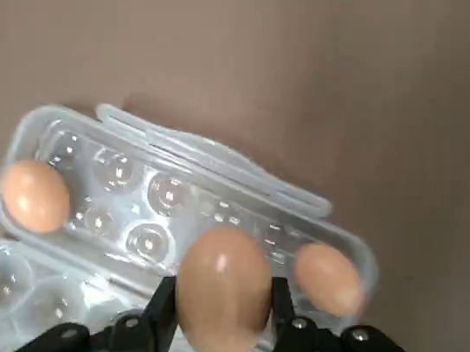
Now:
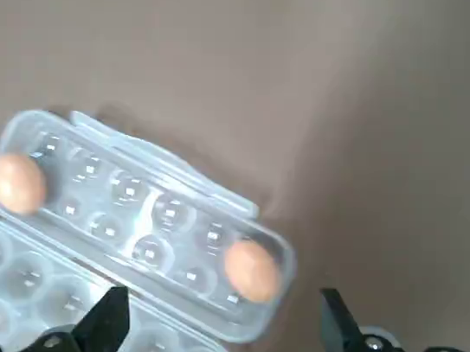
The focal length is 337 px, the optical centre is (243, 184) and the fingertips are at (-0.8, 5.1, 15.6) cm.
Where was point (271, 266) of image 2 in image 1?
[349, 272]
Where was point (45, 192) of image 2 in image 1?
[68, 204]
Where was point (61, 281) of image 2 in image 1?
[96, 307]
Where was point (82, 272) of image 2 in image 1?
[121, 294]
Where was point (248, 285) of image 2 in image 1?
[326, 295]
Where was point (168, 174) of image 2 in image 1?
[216, 172]
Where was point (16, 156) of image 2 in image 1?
[31, 163]
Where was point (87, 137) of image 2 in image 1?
[116, 134]
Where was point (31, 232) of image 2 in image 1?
[55, 252]
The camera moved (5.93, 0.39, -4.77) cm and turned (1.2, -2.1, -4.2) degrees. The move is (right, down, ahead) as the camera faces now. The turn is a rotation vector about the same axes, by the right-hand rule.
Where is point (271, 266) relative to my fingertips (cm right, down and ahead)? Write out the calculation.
Match in image 1: (349, 272)
Lens distortion: small
Corrected for the turn = (349, 272) rotated by (-1.2, 2.1, 4.2) degrees = (356, 289)
Disparity in x = 356 - 271 = 85 px
Pixels from centre = 356 - 243 = 113 px
Depth = (focal length × move right - pixels from centre × move ahead) / disparity = (337 × 5.93 - 113 × (-4.77)) / 85 = (1998.41 - (-539.01)) / 85 = 2537.42 / 85 = 29.9 cm
Right of the camera = (x - centre x) × depth / focal length = (271 - 243) × 29.9 / 337 = 2.5 cm
Down from the camera = (y - centre y) × depth / focal length = (266 - 184) × 29.9 / 337 = 7.3 cm
From the fingertips = (right, down, depth) - fingertips = (2.5, 7.3, 29.9) - (-0.8, 5.1, 15.6) = (3.3, 2.2, 14.3) cm
Between the fingers? no
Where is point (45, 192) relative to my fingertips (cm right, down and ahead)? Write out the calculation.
Match in image 1: (68, 204)
Lens distortion: small
Corrected for the turn = (68, 204) rotated by (-1.2, 2.1, 4.2) degrees = (82, 198)
Disparity in x = 82 - 45 = 37 px
Pixels from centre = 82 - 243 = -161 px
Depth = (focal length × move right - pixels from centre × move ahead) / disparity = (337 × 5.93 - (-161) × (-4.77)) / 37 = (1998.41 - 767.97) / 37 = 1230.44 / 37 = 33.3 cm
Right of the camera ≈ -19.8 cm
Down from the camera ≈ 0.8 cm
From the fingertips = (right, down, depth) - fingertips = (-19.8, 0.8, 33.3) - (-0.8, 5.1, 15.6) = (-19.0, -4.3, 17.7) cm
Between the fingers? no
